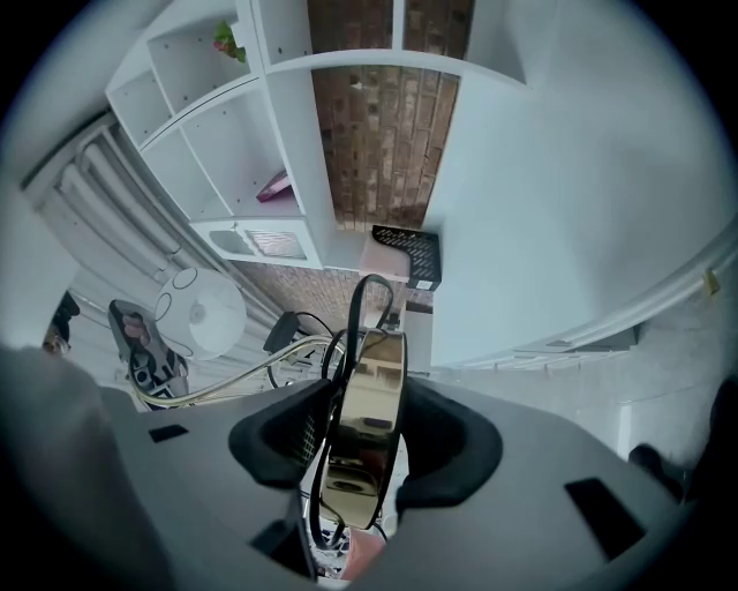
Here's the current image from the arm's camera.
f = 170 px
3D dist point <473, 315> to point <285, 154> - 610 millimeters
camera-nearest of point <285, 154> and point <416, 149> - point <285, 154>
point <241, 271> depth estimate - 1679 millimeters
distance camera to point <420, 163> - 573 millimeters
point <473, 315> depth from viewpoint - 382 millimeters
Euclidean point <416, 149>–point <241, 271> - 1975 millimeters
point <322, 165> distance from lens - 554 millimeters
